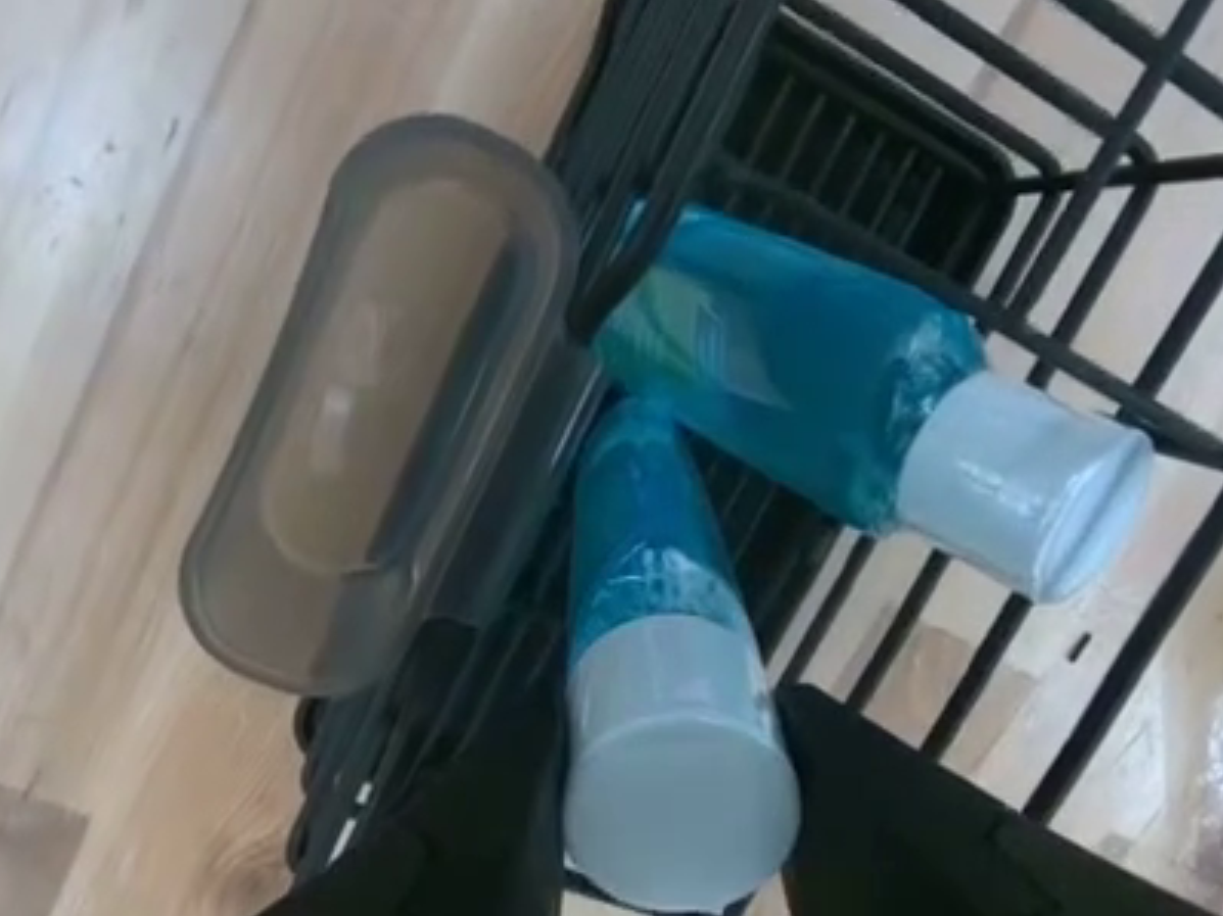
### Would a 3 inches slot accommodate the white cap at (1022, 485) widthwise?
Yes.

